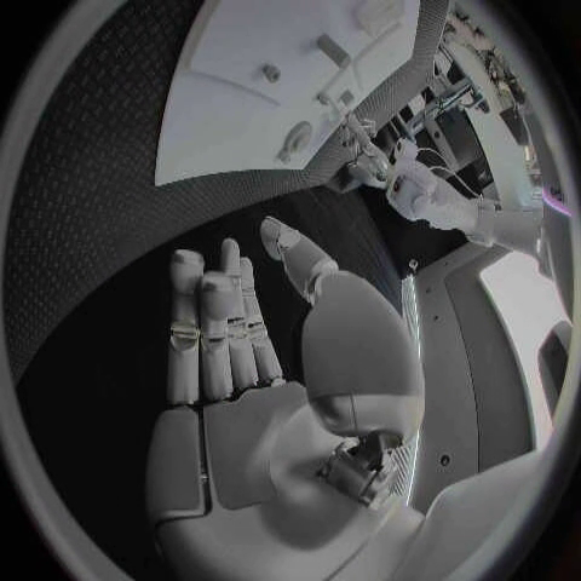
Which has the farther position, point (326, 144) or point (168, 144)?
point (326, 144)

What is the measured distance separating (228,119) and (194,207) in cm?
12.8

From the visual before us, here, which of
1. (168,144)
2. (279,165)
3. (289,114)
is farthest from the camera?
(279,165)

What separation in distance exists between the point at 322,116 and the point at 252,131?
162mm

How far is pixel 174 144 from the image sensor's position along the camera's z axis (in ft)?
0.37

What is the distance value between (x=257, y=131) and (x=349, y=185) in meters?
1.42

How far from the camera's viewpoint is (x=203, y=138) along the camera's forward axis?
0.443 ft

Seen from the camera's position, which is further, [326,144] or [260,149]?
[326,144]

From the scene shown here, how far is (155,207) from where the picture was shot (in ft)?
0.52

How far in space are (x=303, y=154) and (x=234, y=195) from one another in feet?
0.61

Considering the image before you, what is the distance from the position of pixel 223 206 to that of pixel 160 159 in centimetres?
17.7

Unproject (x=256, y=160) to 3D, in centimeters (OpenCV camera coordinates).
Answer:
(-5.1, -17.6, 23.9)

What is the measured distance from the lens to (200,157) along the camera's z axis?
0.504 feet

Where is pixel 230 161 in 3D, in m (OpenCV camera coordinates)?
(-0.080, -0.149, 0.199)

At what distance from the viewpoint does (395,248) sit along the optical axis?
7.590 feet

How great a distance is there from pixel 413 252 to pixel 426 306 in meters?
0.76

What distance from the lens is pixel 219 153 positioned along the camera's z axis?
170mm

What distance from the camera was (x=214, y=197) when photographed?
0.809 ft

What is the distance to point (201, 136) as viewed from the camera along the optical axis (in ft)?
0.43

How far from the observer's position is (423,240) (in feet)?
6.61

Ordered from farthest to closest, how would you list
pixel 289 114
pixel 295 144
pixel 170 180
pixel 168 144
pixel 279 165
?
pixel 279 165 > pixel 295 144 > pixel 289 114 > pixel 170 180 > pixel 168 144

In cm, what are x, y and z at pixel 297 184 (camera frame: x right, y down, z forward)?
(3.7, -27.9, 49.4)

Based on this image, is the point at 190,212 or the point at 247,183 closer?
the point at 190,212
